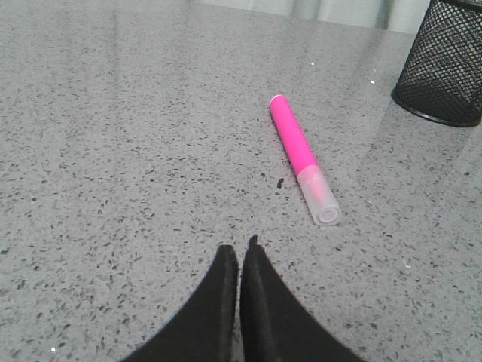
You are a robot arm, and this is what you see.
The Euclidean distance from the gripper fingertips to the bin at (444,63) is 28.6 centimeters.
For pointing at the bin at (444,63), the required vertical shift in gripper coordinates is up.
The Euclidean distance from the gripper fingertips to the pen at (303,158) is 12.2 centimeters.
